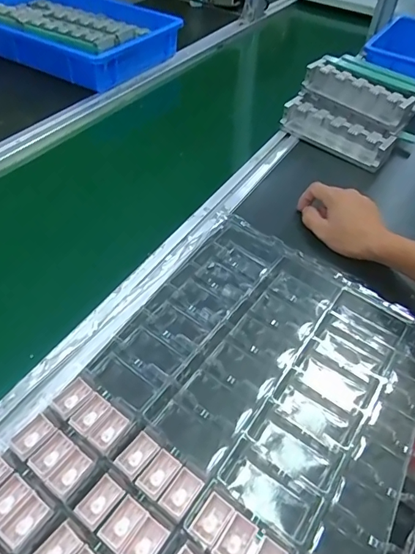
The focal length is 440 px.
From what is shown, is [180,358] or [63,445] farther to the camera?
[180,358]

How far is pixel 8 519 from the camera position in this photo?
1.153 feet

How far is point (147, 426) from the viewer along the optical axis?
1.286 feet

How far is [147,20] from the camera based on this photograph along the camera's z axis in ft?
3.244

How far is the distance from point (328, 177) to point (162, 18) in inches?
21.42

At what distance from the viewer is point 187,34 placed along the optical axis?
1287 millimetres

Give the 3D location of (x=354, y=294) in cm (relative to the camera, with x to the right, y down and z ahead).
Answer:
(16.7, 1.9, 50.3)

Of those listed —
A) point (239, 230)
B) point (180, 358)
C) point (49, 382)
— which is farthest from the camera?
point (239, 230)

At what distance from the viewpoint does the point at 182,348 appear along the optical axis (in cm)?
46.3

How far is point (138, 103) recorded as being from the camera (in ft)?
2.833

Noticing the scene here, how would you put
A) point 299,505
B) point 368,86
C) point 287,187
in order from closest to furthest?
point 299,505, point 368,86, point 287,187

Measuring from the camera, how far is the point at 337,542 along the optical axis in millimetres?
368

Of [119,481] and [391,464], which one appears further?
[391,464]

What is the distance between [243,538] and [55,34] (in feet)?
2.807

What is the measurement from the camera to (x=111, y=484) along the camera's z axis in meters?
0.370

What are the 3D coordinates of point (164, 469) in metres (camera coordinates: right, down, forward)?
(-0.035, 0.158, 0.381)

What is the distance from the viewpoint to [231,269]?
543mm

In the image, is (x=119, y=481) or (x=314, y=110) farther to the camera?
(x=314, y=110)

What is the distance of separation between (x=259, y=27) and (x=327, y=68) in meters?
0.512

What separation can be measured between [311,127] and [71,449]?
0.617m

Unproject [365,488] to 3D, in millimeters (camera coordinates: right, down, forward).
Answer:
(135, 178, 389)

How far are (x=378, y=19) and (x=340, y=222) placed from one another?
0.823 m

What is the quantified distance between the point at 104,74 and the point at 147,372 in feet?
2.053
